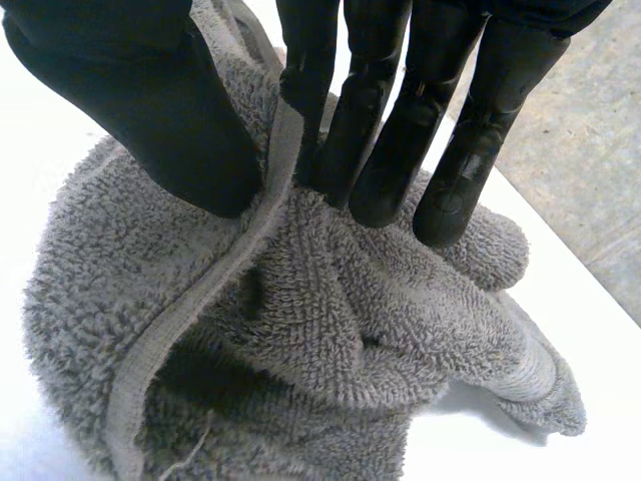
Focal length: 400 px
Prompt: Work out how far the spot at pixel (543, 204) is from the spot at pixel (607, 349). In cm, please. No need to be exact.
Response: 27 centimeters.

Prompt: How far does the spot at pixel (554, 209) lie from the point of view of this shot (cm)? No need to be exact.
Response: 65 centimeters.

Prompt: Find the real distance, not the image one, between the spot at pixel (479, 448) and the spot at pixel (555, 322). In cm, please. No need to be exact.
Response: 21 centimeters.

Prompt: camera to the spot at pixel (479, 448) distance pls
In cm, please. No need to be exact.
Response: 33 centimeters.

Prompt: Compared with the spot at pixel (543, 204), is the spot at pixel (555, 322) farther from the camera? (yes/no)
Response: No.

Prompt: how about the spot at pixel (620, 381), is it farther than 20 centimeters from the camera
(yes/no)
Response: Yes.

Prompt: How far back from the lens is the spot at pixel (561, 308) (cm)? No need to be exact.
Response: 49 centimeters.

